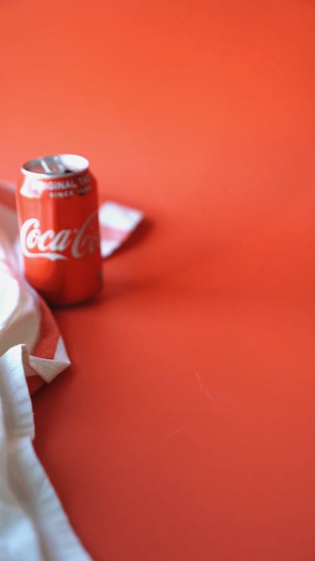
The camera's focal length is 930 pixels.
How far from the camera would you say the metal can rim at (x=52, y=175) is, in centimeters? I'd say 71.7 centimeters.
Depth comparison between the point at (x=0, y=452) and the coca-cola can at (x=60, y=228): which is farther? The farther one is the coca-cola can at (x=60, y=228).
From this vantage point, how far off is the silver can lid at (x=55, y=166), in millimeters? Depth: 756 millimeters.
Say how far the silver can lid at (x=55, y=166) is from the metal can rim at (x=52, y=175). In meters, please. Roughly 0.041 meters.
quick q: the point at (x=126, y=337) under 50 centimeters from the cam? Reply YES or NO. NO.
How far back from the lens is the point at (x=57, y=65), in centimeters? The point at (x=57, y=65) sits about 96.4 centimeters away.
